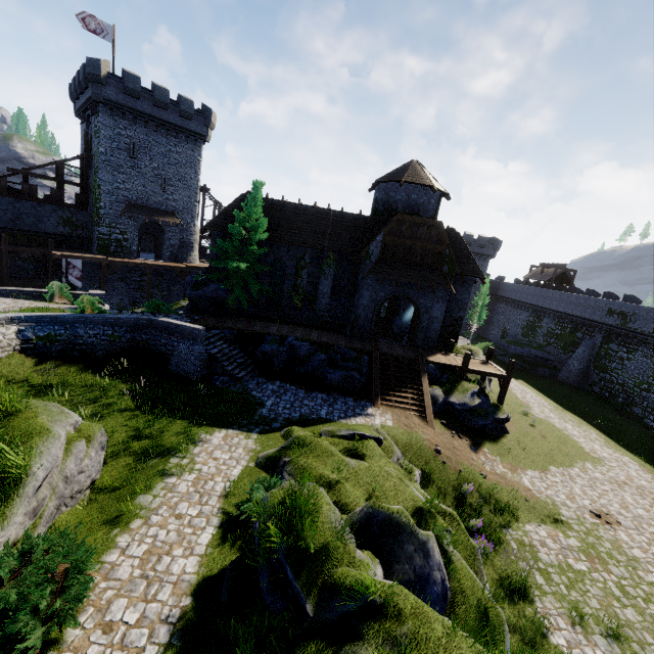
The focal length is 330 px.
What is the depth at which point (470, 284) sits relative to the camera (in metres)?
25.9

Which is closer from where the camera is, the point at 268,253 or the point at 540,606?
the point at 540,606

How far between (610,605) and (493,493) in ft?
16.4

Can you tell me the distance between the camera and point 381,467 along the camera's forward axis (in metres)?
11.6

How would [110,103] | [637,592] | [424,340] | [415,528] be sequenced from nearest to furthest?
[415,528] < [637,592] < [424,340] < [110,103]

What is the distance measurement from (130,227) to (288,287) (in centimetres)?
2077

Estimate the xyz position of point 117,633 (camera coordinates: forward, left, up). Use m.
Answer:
(5.88, 3.77, -5.50)

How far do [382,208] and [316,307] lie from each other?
939cm

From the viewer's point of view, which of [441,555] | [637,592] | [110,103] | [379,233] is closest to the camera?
[441,555]

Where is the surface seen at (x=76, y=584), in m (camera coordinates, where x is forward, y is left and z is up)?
(6.26, 4.80, -4.92)

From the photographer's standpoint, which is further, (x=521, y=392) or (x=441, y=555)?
(x=521, y=392)

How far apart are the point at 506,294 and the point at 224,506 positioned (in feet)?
194

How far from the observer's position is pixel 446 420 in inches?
755

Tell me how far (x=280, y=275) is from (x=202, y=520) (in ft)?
66.0

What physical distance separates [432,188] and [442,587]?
78.8 ft

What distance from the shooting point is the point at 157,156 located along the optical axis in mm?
34406

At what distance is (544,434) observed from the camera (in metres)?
23.1

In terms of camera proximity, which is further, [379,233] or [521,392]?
[521,392]

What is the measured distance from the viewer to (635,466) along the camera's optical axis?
20922 mm

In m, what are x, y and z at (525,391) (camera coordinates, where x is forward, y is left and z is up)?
(32.03, -19.47, -6.36)

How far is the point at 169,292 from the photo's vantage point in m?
38.3

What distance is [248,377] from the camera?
61.0 ft

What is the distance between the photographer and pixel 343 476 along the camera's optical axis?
35.6 feet
